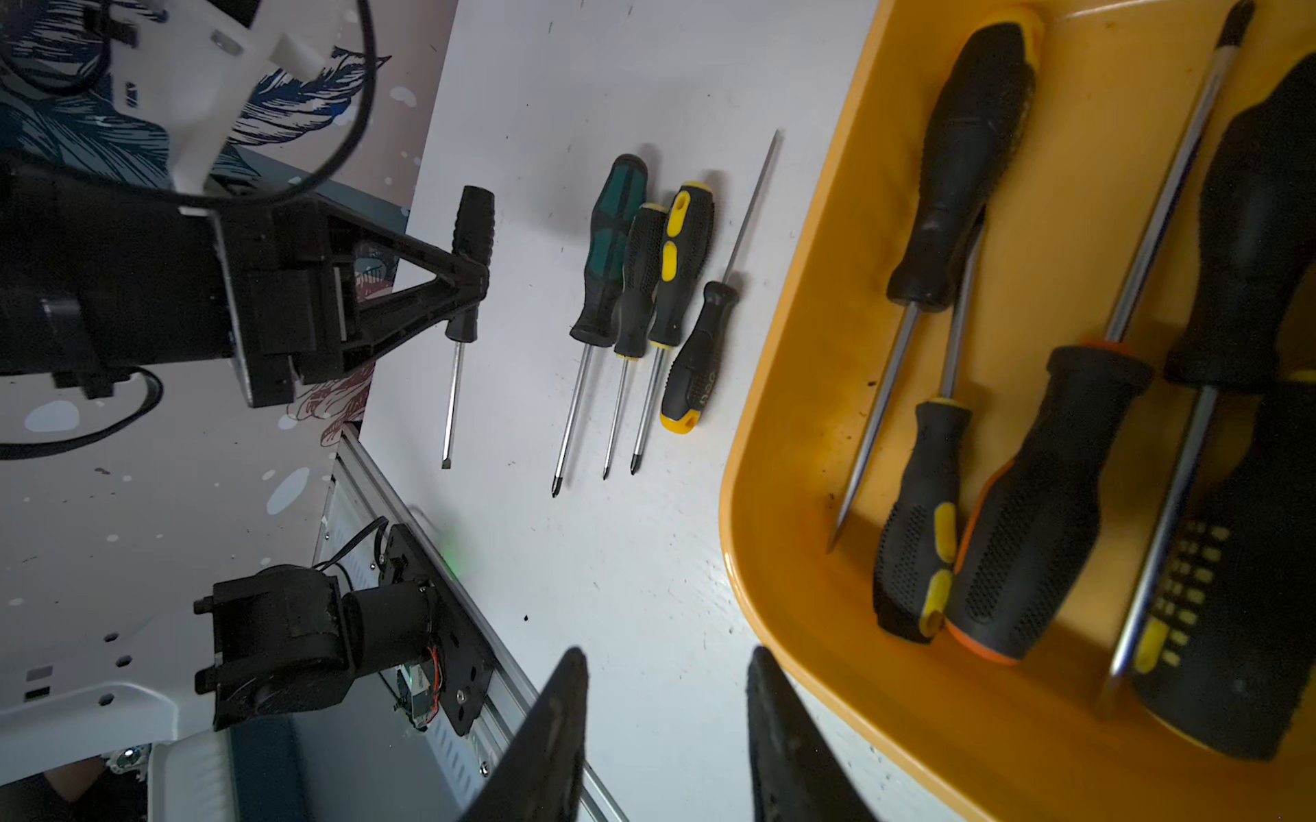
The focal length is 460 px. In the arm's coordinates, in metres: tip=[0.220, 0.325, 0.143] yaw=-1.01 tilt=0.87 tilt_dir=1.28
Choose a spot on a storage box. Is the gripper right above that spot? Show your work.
Storage box: at (776, 569)
Where the gripper would land: (835, 583)
Gap right in the image ~ -0.016 m
Gap up in the image ~ 0.005 m
Image right, in the arm's axes = (cos(yaw), sin(yaw)) = (cos(-1.01), sin(-1.01)) = (0.532, -0.847)
Image up, in the arm's axes = (-sin(yaw), cos(yaw)) = (0.847, 0.532)
Move = gap right * image right + gap up * image up = -0.016 * (0.532, -0.847) + 0.005 * (0.847, 0.532) = (-0.004, 0.016) m
Target = tip + move = (0.220, 0.325) + (-0.004, 0.016) = (0.216, 0.341) m
Length of the move = sqrt((-0.004)**2 + 0.016**2) = 0.016 m
Lined up (within 0.02 m)? 0.016 < 0.02, so yes
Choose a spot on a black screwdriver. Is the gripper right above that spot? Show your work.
Black screwdriver: at (476, 219)
Where the gripper would land: (835, 583)
Gap right in the image ~ -0.131 m
Gap up in the image ~ 0.149 m
Image right, in the arm's axes = (cos(yaw), sin(yaw)) = (cos(-1.01), sin(-1.01)) = (0.532, -0.847)
Image up, in the arm's axes = (-sin(yaw), cos(yaw)) = (0.847, 0.532)
Move = gap right * image right + gap up * image up = -0.131 * (0.532, -0.847) + 0.149 * (0.847, 0.532) = (0.057, 0.190) m
Target = tip + move = (0.220, 0.325) + (0.057, 0.190) = (0.277, 0.515) m
Length of the move = sqrt(0.057**2 + 0.190**2) = 0.198 m
Lined up (within 0.02 m)? 0.198 >= 0.02, so no
